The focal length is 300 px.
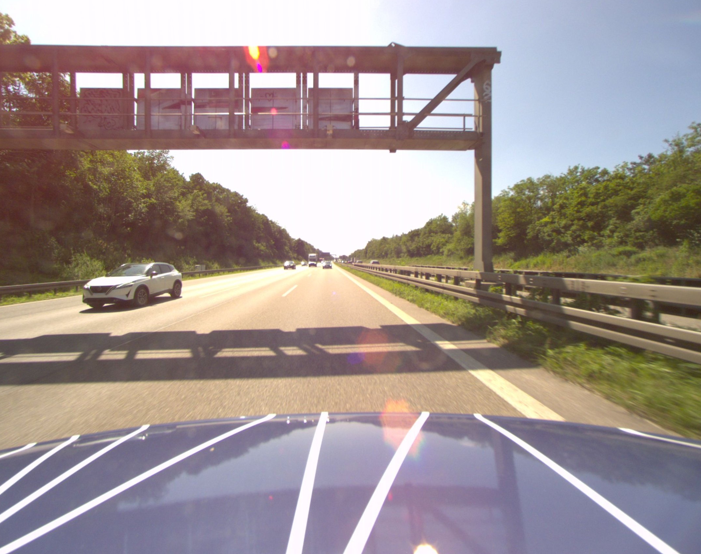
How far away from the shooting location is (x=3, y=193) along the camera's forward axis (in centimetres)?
1824

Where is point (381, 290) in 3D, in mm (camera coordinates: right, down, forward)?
(1427, 651, 15623)

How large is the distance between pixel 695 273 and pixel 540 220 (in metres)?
22.1

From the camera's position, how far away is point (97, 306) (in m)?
9.63

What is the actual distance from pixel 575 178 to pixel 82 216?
66.4 m

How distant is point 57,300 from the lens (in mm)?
13610

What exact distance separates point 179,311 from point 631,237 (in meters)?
40.1

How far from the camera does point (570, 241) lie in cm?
3853

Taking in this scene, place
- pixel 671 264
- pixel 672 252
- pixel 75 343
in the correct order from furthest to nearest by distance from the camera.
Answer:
1. pixel 672 252
2. pixel 671 264
3. pixel 75 343

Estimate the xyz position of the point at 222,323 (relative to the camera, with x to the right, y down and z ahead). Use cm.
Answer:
(-358, 128, 795)

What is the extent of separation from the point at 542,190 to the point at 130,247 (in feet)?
183

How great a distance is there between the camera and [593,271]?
3177 centimetres

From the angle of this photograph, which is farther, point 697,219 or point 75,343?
point 697,219

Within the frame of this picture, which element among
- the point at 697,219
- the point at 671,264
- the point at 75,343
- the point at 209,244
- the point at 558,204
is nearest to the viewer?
the point at 75,343

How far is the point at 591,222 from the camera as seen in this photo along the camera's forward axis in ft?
119

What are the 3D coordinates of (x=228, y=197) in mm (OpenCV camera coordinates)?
(-27921, -17806, 63842)

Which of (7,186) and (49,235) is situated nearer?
(7,186)

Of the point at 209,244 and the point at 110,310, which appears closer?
the point at 110,310

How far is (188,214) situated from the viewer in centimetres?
4046

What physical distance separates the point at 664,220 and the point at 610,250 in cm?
667

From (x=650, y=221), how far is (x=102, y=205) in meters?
55.0

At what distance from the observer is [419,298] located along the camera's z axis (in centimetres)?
1067

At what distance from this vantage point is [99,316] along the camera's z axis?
355 inches
